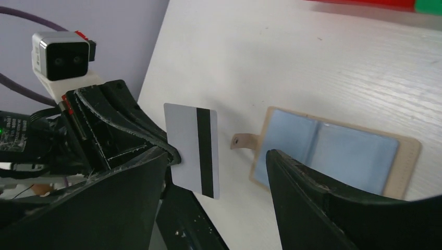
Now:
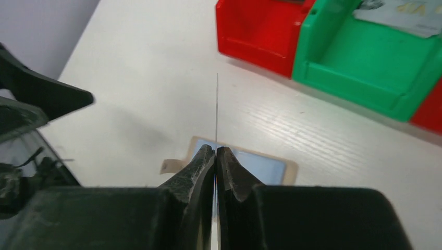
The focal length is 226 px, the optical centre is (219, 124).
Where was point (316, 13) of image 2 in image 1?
out of view
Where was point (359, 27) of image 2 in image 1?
out of view
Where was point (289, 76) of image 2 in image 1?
[411, 7]
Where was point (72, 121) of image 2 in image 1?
[160, 98]
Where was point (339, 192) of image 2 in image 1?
on the gripper
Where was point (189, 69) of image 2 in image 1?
[264, 28]
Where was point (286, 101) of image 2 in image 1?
[403, 48]
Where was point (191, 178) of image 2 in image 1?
on the gripper
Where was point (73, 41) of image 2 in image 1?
[158, 24]
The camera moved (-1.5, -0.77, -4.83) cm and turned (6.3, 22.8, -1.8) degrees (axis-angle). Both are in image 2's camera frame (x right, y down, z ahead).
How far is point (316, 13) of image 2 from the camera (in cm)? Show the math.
Same point in image 1: out of view, so can't triangulate
Estimated depth ≈ 22.6 cm
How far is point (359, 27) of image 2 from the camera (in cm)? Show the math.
Same point in image 1: out of view, so can't triangulate
Estimated depth ≈ 27.1 cm
